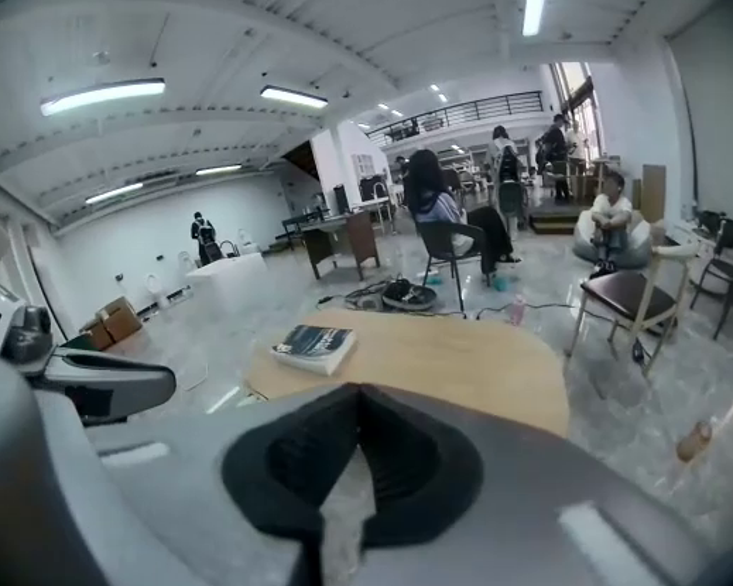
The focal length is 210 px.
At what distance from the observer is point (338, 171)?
4928mm

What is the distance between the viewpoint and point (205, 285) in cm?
245.2

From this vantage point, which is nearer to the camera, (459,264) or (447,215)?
(447,215)

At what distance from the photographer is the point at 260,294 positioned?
9.095ft

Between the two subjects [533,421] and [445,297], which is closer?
[533,421]

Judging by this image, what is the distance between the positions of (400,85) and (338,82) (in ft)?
3.781

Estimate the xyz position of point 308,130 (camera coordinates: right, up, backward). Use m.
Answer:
(-1.329, 3.734, -4.045)

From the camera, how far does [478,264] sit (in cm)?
215.9

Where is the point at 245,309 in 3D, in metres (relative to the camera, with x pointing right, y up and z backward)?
(-1.539, -0.232, -2.495)

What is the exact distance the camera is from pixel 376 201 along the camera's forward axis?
4152mm

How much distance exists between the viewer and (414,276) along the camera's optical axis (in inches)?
89.44

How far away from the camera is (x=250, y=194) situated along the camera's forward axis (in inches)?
190.77

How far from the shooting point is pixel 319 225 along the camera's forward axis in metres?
2.411

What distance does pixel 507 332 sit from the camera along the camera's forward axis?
60.4cm

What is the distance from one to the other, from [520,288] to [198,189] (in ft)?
21.474

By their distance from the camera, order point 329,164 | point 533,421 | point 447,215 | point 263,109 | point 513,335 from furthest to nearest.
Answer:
point 329,164, point 263,109, point 447,215, point 513,335, point 533,421

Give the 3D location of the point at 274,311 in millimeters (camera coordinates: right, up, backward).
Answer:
(-1023, -214, -2274)

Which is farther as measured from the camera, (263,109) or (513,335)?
(263,109)

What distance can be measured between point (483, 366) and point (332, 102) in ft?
15.583

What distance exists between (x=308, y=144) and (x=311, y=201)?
1.531 meters

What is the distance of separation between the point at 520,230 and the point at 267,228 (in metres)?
5.558

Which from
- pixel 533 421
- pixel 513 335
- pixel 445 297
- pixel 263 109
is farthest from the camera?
pixel 263 109

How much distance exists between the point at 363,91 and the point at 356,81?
421 millimetres
